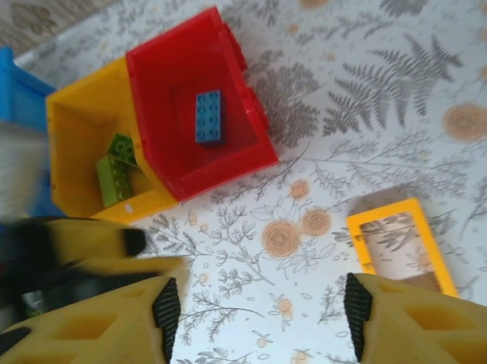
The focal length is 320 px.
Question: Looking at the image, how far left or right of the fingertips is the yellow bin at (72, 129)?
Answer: Left by 23.1 cm.

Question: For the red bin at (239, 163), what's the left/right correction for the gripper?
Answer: Left by 1.8 cm.

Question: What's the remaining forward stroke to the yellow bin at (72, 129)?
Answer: 31.0 cm.

